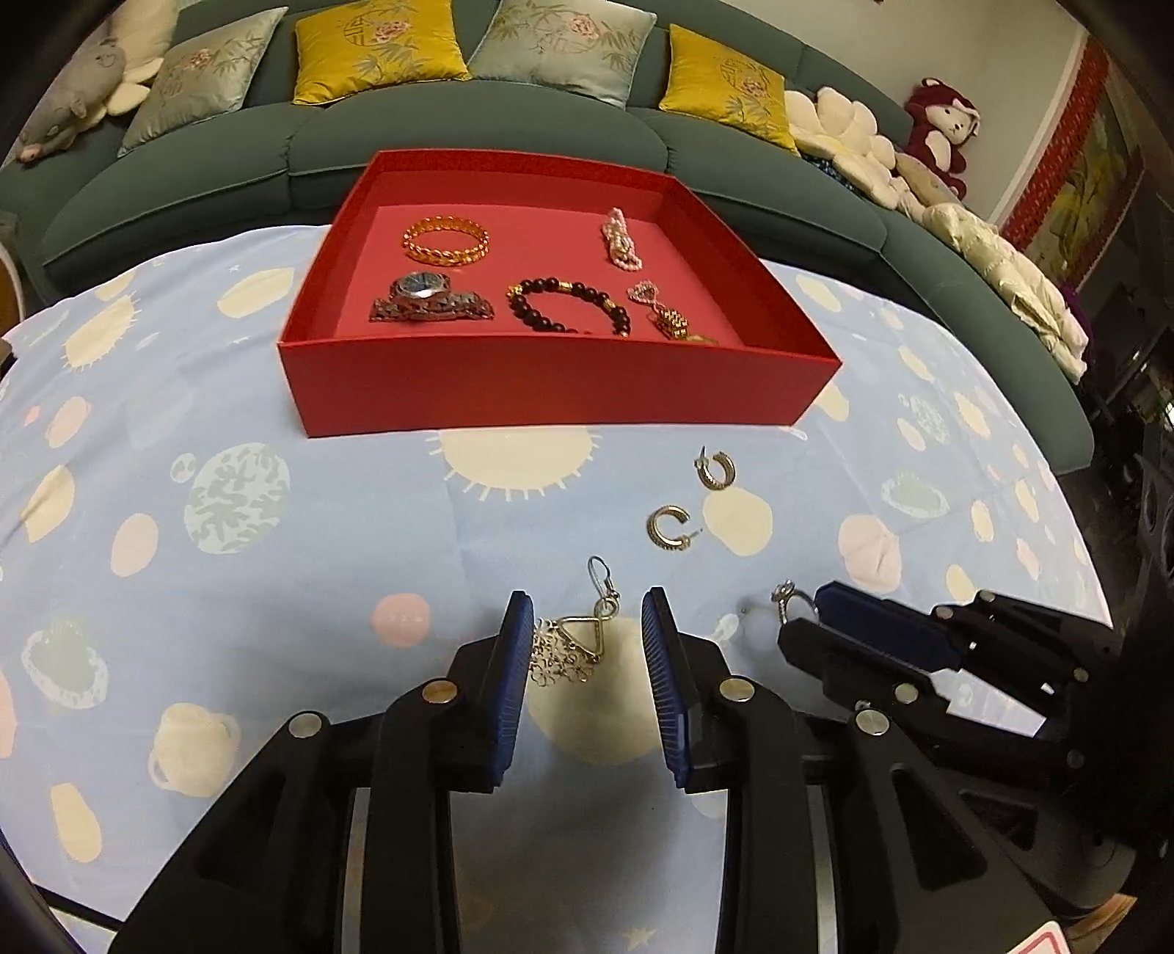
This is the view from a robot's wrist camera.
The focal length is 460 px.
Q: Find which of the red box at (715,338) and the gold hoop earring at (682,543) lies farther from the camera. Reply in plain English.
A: The red box is farther.
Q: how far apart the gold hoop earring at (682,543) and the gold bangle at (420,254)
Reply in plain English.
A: I'd say 9 inches.
